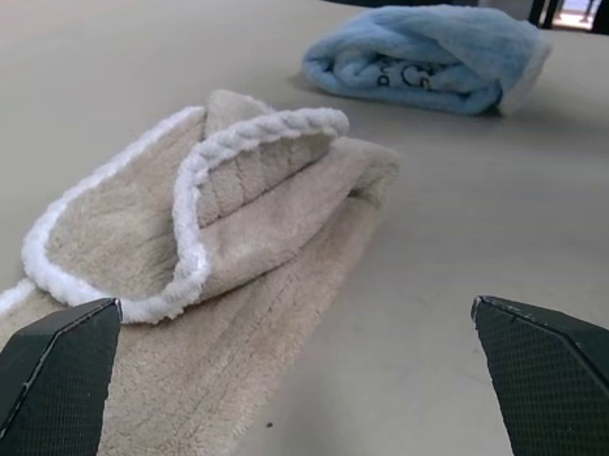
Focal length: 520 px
Query: Teleop here, how wide is the blue cloth seen at [427, 62] so I can set the jaws? Answer in mm. No need to be exact. (Use n/a if it's out of view.)
Result: About 67 millimetres
